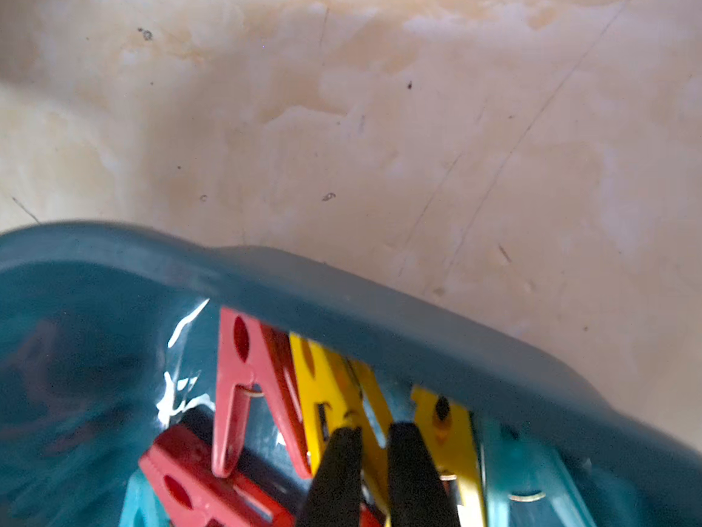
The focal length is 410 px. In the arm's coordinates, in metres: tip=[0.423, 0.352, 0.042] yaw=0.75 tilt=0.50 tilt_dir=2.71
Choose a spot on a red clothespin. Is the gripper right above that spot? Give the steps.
Red clothespin: pixel (218, 510)
Where the gripper would land: (392, 448)
Offset right in the image ≈ -0.052 m
Offset up in the image ≈ -0.027 m
Image right, in the arm's axes = (cos(yaw), sin(yaw)) = (cos(0.75), sin(0.75)) = (0.732, 0.682)
Image up, in the arm's axes = (-sin(yaw), cos(yaw)) = (-0.682, 0.732)
Move = offset right * image right + offset up * image up = -0.052 * (0.732, 0.682) + (-0.027) * (-0.682, 0.732) = (-0.020, -0.055) m
New position = tip + move = (0.423, 0.352) + (-0.020, -0.055) = (0.403, 0.297) m
Distance to move = sqrt((-0.020)^2 + (-0.055)^2) = 0.059 m
Lined up (within 0.02 m)? 0.059 >= 0.02, so no
